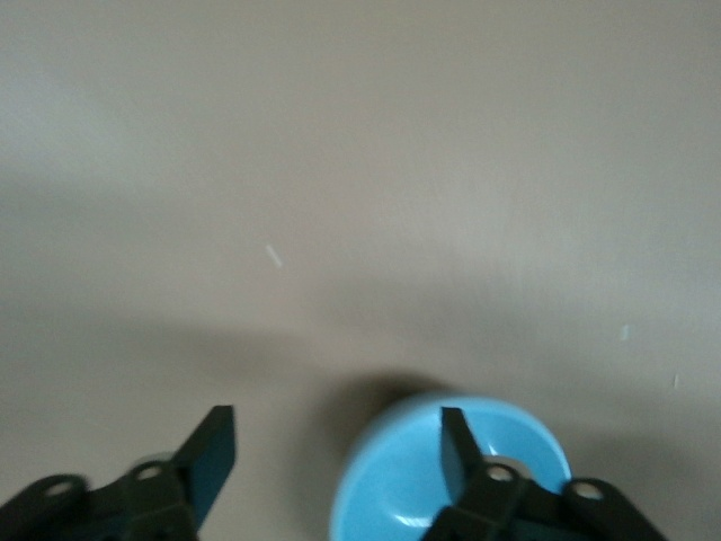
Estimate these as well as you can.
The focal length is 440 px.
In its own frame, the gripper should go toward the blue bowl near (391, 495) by three centimetres right and seven centimetres down.
